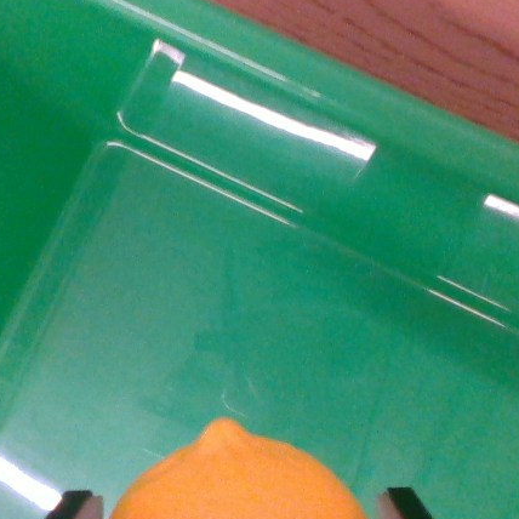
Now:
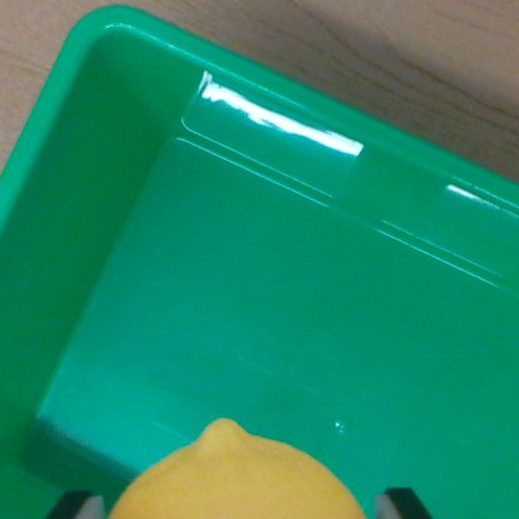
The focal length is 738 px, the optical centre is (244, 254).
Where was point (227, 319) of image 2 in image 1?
[185, 415]
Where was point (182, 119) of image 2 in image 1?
[118, 113]
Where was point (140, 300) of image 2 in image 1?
[54, 385]
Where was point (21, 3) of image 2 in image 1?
out of view
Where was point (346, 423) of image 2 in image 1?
out of view
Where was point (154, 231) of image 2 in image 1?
[76, 280]
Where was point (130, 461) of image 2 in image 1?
out of view
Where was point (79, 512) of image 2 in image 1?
on the gripper
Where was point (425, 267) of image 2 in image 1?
[488, 341]
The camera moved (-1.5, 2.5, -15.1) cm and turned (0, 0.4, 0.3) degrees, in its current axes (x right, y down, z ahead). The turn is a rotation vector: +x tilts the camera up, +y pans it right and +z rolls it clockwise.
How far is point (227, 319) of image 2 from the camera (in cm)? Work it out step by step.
In image 1: (185, 415)
Lens distortion: small
With the camera's turn undone = (185, 415) rotated by (0, -0.4, -0.3) degrees = (181, 415)
Shift in y = 415 − 319 = 96 px
Pixels from centre = 415 − 254 = 161 px
Depth = (focal length × move down − pixels from centre × move ahead) ÷ shift = (738 × 2.5 − 161 × (-15.1)) ÷ 96 = (1845 − (-2431.1)) ÷ 96 = 4276.1 ÷ 96 = 44.5 cm
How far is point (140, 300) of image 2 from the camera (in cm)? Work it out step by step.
In image 1: (54, 385)
Lens distortion: small
With the camera's turn undone = (54, 385) rotated by (0, -0.4, -0.3) degrees = (49, 386)
Shift in x = 49 − 140 = -91 px
Pixels from centre = 49 − 244 = -195 px
Depth = (focal length × move right − pixels from centre × move ahead) ÷ shift = (738 × (-1.5) − (-195) × (-15.1)) ÷ (-91) = (-1107 − 2944.5) ÷ (-91) = -4051.5 ÷ (-91) = 44.5 cm
